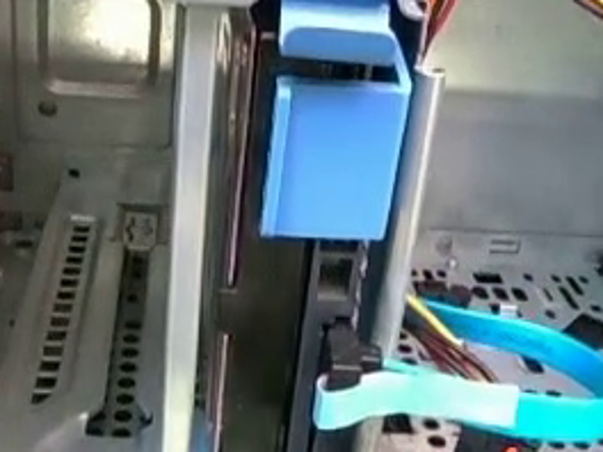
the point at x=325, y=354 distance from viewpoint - 160 mm.
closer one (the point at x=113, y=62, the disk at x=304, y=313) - The disk at x=304, y=313.
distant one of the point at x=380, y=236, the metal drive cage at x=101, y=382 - The metal drive cage at x=101, y=382.
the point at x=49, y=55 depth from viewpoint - 283 mm.
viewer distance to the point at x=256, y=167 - 145 mm.
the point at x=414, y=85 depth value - 149 mm.
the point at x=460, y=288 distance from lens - 313 mm.
